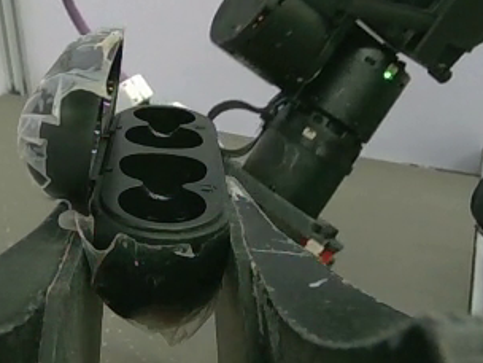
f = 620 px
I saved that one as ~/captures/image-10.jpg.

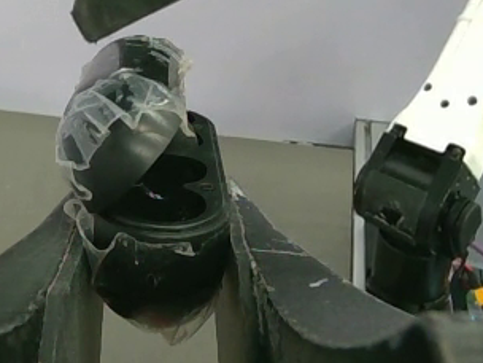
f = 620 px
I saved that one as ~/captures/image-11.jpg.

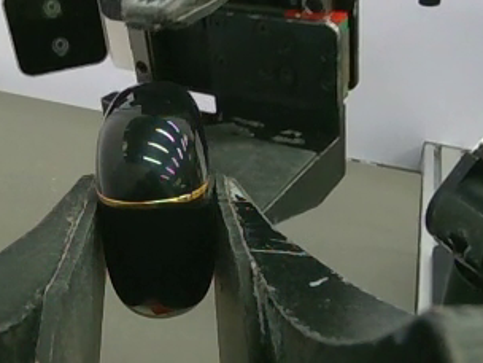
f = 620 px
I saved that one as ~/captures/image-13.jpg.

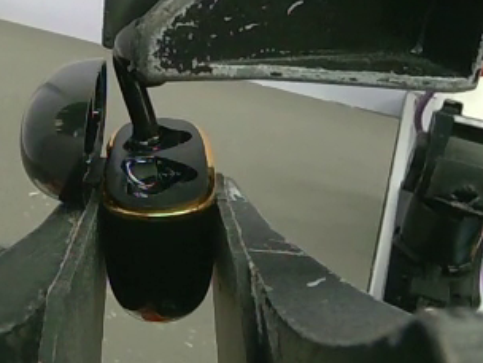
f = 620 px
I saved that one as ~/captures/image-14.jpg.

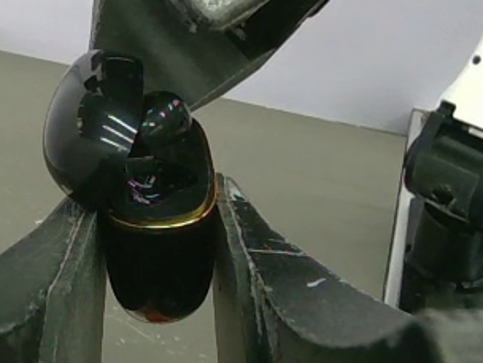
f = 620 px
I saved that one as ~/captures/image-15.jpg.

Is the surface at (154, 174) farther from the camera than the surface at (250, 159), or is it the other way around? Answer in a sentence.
The surface at (250, 159) is more distant.
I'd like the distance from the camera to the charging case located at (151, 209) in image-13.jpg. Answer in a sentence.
That's 12.2 centimeters.
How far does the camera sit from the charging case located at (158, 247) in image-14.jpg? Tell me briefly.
Approximately 11.6 centimeters.
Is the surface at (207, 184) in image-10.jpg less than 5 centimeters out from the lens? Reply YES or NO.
NO
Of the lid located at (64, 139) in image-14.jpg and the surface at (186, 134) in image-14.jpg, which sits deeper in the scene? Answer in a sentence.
The surface at (186, 134) in image-14.jpg is the more distant one.
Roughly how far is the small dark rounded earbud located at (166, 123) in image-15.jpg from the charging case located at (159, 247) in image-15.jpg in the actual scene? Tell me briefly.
Around 2.5 centimeters, point to point.
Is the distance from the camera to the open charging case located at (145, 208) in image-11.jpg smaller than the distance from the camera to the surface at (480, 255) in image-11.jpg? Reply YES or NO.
YES
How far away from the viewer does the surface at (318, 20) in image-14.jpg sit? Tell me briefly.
Approximately 13.9 centimeters.
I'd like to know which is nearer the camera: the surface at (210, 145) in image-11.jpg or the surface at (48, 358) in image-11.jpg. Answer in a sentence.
The surface at (48, 358) in image-11.jpg is in front.
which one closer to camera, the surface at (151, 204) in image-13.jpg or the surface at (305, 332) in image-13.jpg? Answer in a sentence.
It looks like the surface at (305, 332) in image-13.jpg is nearer.
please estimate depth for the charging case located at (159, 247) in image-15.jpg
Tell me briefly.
Roughly 12.3 centimeters from the viewpoint.
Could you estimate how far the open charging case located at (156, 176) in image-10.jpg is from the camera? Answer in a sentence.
I'd say 12.8 centimeters.
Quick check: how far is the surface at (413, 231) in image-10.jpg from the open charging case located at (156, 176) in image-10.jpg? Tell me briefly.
approx 58.4 centimeters
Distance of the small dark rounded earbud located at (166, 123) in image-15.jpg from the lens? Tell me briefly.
Close to 12.8 centimeters.
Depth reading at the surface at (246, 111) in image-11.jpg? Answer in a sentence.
Its depth is about 86.0 centimeters.
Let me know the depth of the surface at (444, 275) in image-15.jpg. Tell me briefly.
Roughly 54.4 centimeters.
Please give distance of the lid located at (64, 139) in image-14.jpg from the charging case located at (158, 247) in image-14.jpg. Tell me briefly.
~2.7 centimeters
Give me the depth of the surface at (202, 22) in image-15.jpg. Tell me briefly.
Estimated at 10.8 centimeters.
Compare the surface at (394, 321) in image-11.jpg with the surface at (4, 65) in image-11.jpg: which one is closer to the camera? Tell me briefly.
Should be the surface at (394, 321) in image-11.jpg.
